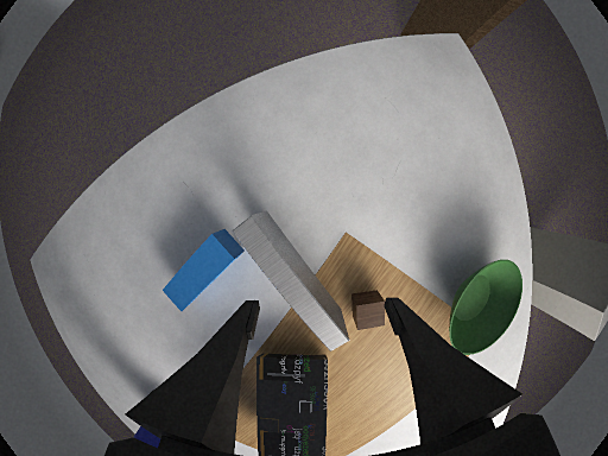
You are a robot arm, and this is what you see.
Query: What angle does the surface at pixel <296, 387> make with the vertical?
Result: 59°.
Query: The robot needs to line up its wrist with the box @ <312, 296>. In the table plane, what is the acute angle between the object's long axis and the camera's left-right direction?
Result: 54°.
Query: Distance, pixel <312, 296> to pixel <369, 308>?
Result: 6 cm.
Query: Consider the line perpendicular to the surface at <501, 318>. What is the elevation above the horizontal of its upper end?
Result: 34°.
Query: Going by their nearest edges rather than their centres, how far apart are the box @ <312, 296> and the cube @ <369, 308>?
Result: 1 cm.
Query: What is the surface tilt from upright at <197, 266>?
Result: 90°.
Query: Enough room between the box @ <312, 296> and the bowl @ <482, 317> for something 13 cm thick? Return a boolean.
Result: False
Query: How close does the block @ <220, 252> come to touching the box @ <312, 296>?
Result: 2 cm.
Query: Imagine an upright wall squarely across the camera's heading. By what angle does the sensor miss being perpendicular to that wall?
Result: 8°.
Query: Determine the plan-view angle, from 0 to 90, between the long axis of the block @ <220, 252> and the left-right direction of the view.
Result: 42°.
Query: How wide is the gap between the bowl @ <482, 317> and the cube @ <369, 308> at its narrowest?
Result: 6 cm.
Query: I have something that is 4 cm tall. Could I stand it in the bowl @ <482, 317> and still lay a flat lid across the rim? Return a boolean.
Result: False
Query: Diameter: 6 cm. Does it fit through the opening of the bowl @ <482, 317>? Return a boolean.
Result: True
